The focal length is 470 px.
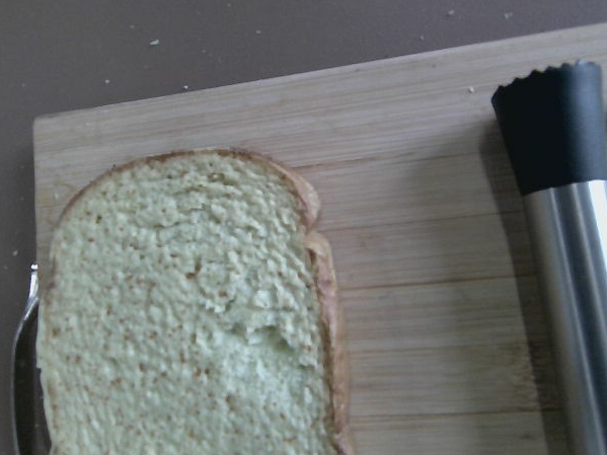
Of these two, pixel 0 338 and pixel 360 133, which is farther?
pixel 0 338

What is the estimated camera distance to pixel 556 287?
141 mm

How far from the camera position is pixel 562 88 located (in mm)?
135

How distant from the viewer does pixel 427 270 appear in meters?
0.166

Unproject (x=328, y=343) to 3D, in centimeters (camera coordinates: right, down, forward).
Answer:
(0.8, 3.8, 15.4)

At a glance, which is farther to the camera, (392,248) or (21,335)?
(21,335)

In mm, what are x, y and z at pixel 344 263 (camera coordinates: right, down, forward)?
(15, 13, 172)

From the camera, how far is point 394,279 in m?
0.168

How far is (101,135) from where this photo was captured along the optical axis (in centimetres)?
19.7

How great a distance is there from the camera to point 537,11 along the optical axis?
0.182m

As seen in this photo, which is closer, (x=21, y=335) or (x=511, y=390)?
(x=511, y=390)

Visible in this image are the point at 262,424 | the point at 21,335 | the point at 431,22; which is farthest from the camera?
the point at 21,335

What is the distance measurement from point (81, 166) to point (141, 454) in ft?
0.378

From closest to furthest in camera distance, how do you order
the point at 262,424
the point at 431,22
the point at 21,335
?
the point at 262,424
the point at 431,22
the point at 21,335

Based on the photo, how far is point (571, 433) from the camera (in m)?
0.142

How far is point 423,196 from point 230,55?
4.20 inches

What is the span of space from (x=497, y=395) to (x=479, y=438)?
0.61 inches

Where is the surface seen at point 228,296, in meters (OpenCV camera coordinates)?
(-0.026, 0.023, 0.160)

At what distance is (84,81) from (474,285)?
19.4 cm

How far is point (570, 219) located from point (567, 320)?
30mm

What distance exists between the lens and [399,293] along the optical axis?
0.549ft

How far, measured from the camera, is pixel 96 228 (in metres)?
0.172

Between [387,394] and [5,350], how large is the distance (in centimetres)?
17.3
